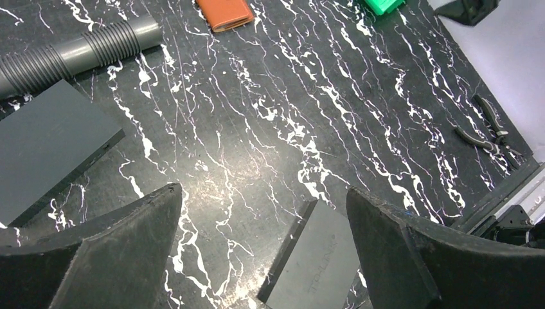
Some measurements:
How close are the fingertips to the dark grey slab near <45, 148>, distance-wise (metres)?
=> About 0.315 meters straight-line.
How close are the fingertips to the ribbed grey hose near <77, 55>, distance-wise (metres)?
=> About 0.349 meters straight-line.
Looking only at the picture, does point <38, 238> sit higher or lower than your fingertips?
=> In the picture, point <38, 238> appears lower than the fingertips.
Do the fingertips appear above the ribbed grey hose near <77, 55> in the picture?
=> No.
